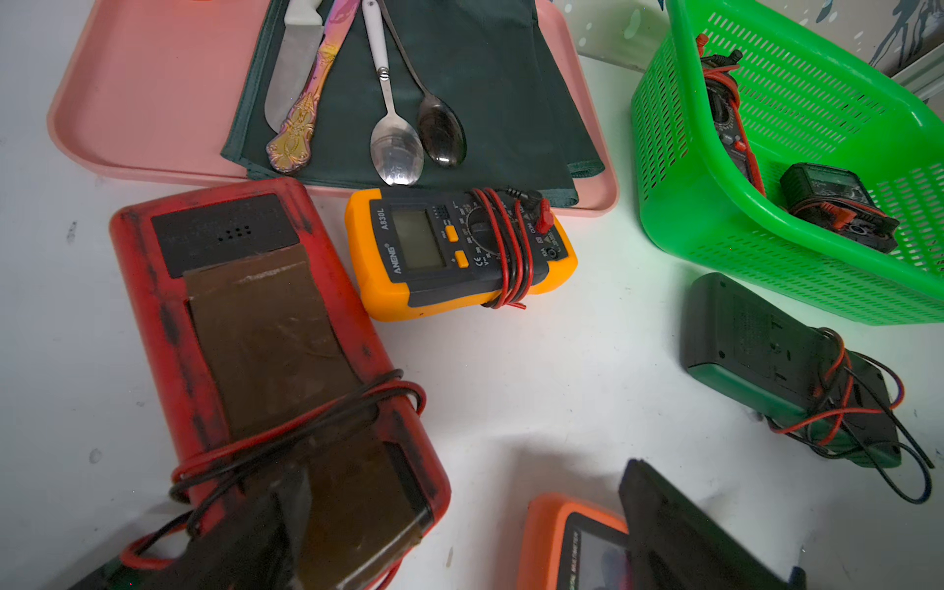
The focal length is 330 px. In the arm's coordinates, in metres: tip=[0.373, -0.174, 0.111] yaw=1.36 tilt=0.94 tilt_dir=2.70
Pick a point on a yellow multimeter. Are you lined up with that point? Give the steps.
Yellow multimeter: at (460, 250)
Spot straight below the gripper: (427, 467)
Offset right in the picture ≈ 0.013 m
Offset up in the picture ≈ 0.102 m
Picture right, in the arm's axes = (cos(yaw), sin(yaw)) = (cos(1.36), sin(1.36)) = (0.209, 0.978)
Picture up, in the arm's axes = (-sin(yaw), cos(yaw)) = (-0.978, 0.209)
Move = offset right × picture right + offset up × picture up = 0.013 × (0.209, 0.978) + 0.102 × (-0.978, 0.209) = (-0.097, 0.034) m
Goal = tip + move = (0.373, -0.174) + (-0.097, 0.034) = (0.276, -0.140) m
Length of the move = √((-0.097)² + 0.034²) = 0.103 m
Lined up (within 0.02 m)? 0.103 ≥ 0.02, so no
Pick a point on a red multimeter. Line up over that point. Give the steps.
Red multimeter: at (246, 316)
Spot straight below the gripper: (427, 467)
Offset right in the picture ≈ -0.084 m
Offset up in the picture ≈ 0.058 m
Picture right, in the arm's axes = (cos(yaw), sin(yaw)) = (cos(1.36), sin(1.36)) = (0.209, 0.978)
Picture up, in the arm's axes = (-sin(yaw), cos(yaw)) = (-0.978, 0.209)
Move = offset right × picture right + offset up × picture up = -0.084 × (0.209, 0.978) + 0.058 × (-0.978, 0.209) = (-0.074, -0.070) m
Goal = tip + move = (0.373, -0.174) + (-0.074, -0.070) = (0.299, -0.244) m
Length of the move = √((-0.074)² + (-0.070)²) = 0.102 m
Lined up before moving (within 0.02 m)? 0.102 ≥ 0.02, so no
